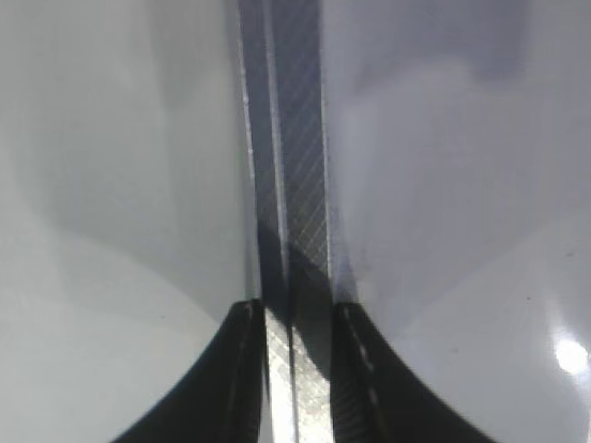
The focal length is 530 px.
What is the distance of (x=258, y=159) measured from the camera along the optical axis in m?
0.112

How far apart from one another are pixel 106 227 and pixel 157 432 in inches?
2.29

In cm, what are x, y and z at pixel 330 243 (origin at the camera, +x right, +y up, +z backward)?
(0.8, -0.5, -12.0)

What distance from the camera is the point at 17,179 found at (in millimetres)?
110

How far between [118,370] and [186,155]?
5.6 centimetres

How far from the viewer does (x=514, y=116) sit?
4.57 inches

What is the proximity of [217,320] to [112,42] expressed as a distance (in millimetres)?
67

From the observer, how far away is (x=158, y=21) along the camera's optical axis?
0.344 ft

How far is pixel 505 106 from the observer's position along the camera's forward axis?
0.377 feet

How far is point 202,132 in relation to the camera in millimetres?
113

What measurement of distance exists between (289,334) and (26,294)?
61 millimetres

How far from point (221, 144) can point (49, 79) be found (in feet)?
0.119

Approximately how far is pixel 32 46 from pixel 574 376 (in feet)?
0.504

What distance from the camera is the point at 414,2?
0.104 m

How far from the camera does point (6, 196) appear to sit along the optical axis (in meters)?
0.111

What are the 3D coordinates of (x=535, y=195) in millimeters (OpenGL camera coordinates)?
(56, 6, -124)

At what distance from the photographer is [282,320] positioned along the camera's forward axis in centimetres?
12.5

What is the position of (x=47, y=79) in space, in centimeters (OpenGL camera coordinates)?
(-5.0, 2.8, -10.5)
